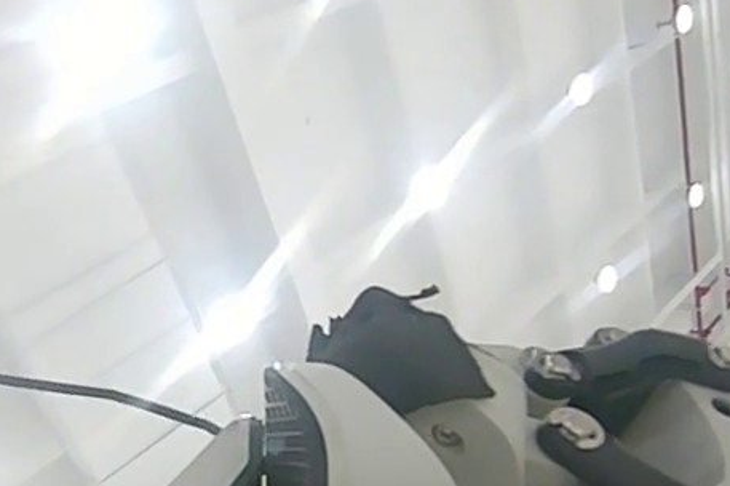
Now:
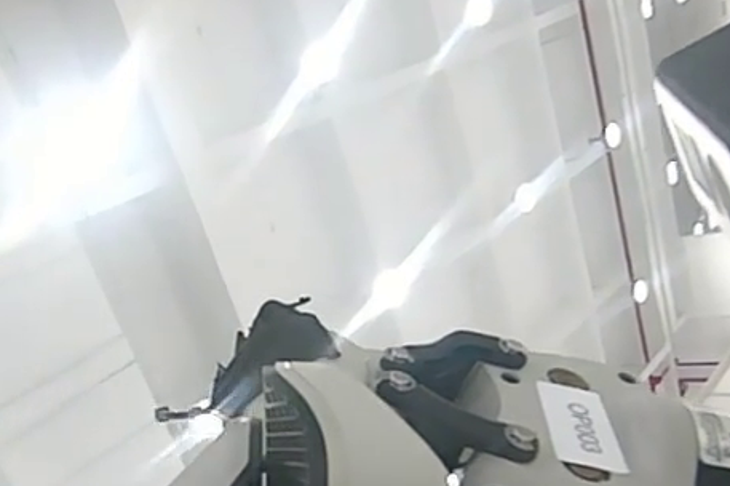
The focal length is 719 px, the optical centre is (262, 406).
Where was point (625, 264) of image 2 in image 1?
[682, 165]
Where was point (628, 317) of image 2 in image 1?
[680, 223]
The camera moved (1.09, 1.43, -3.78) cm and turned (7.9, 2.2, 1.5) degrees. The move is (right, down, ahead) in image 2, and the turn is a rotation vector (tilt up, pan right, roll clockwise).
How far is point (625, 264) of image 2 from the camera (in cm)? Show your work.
In image 1: (682, 165)
Lens distortion: small
Without the rotation = (682, 165) rotated by (-7.9, -2.2, -1.5) degrees = (627, 265)
Disparity in x = 627 - 625 = 2 px, too small to triangulate
Depth ~ 638.1 cm
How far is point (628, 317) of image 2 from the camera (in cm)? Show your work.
In image 1: (680, 223)
Lens distortion: small
Without the rotation = (680, 223) rotated by (-7.9, -2.2, -1.5) degrees = (630, 318)
Disparity in x = 630 - 628 = 2 px, too small to triangulate
Depth ~ 646.2 cm
